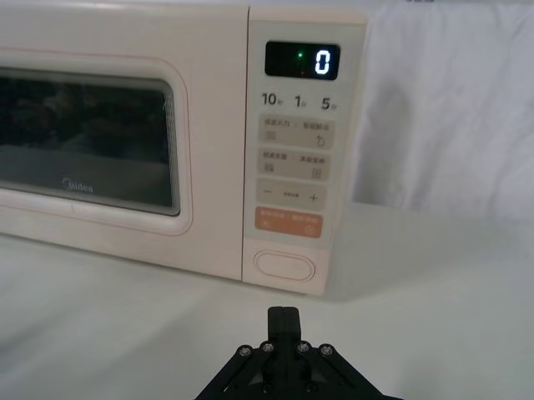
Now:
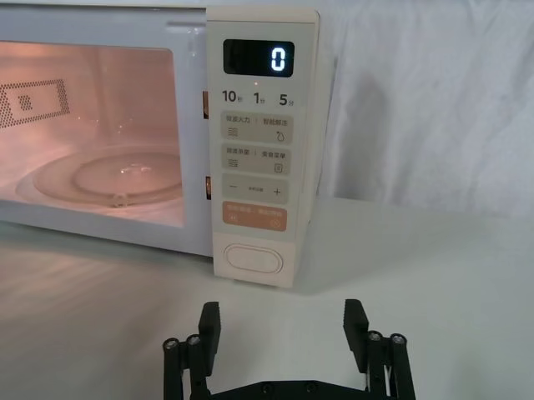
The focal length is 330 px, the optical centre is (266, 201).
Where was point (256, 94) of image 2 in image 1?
[297, 97]
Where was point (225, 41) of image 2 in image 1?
[268, 42]
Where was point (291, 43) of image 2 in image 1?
[337, 46]
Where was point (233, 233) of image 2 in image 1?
[264, 239]
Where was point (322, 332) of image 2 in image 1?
[356, 343]
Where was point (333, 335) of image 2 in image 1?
[367, 346]
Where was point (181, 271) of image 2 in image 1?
[206, 276]
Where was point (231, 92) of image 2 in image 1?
[271, 95]
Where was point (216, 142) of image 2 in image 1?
[252, 145]
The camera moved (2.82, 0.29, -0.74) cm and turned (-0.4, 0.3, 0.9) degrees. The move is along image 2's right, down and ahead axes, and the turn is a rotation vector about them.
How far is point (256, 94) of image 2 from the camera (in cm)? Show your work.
Match in image 1: (297, 97)
Lens distortion: small
Without the rotation = (297, 97) rotated by (0.4, -0.3, -0.9) degrees = (294, 94)
Shift in x = 294 - 256 = 38 px
Pixels from centre = 294 - 266 = 28 px
Depth = (focal length * move right - pixels from centre * move ahead) / shift = (330 * 2.82 - 28 * (-0.74)) / 38 = (930.6 - (-20.72)) / 38 = 951.32 / 38 = 25.0 cm
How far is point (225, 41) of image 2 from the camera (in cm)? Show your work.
Match in image 1: (268, 42)
Lens distortion: small
Without the rotation = (268, 42) rotated by (0.4, -0.3, -0.9) degrees = (264, 39)
Shift in x = 264 - 225 = 39 px
Pixels from centre = 264 - 266 = -2 px
Depth = (focal length * move right - pixels from centre * move ahead) / shift = (330 * 2.82 - (-2) * (-0.74)) / 39 = (930.6 - 1.48) / 39 = 929.12 / 39 = 23.8 cm
